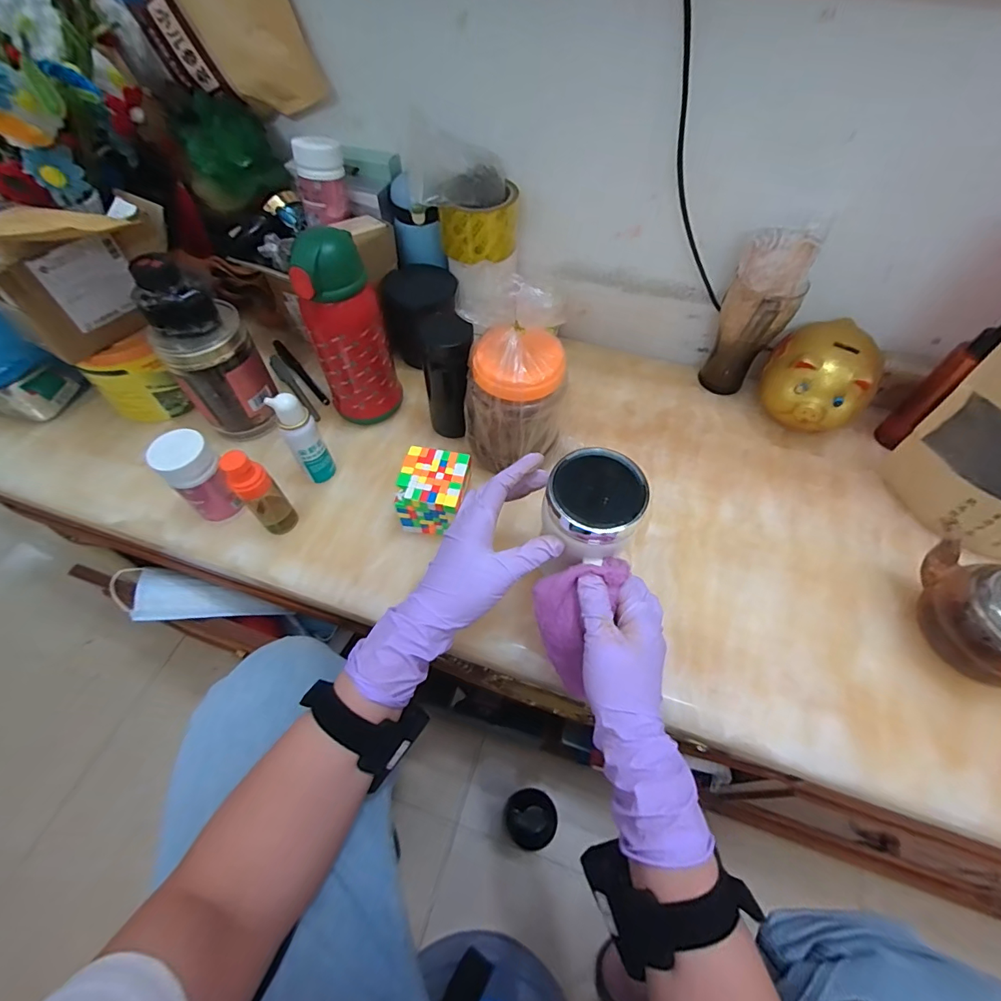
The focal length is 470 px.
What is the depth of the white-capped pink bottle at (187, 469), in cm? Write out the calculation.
Edges: (159, 436), (239, 511)
Actual size ≈ 11.0 cm
Size in the image = √((239 - 159)² + (511 - 436)²) = 110 px
Distance = focal length × actual size / size in the image = 470 × 11.0 / 110 = 47.0 cm
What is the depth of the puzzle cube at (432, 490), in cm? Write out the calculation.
Edges: (437, 449), (424, 534)
Actual size ≈ 8.8 cm
Size in the image = √((437 - 424)² + (534 - 449)²) = 86 px
Distance = focal length × actual size / size in the image = 470 × 8.8 / 86 = 48.1 cm
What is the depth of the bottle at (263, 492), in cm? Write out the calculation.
Edges: (226, 452), (291, 530)
Actual size ≈ 10.0 cm
Size in the image = √((291 - 226)² + (530 - 452)²) = 102 px
Distance = focal length × actual size / size in the image = 470 × 10.0 / 102 = 46.1 cm
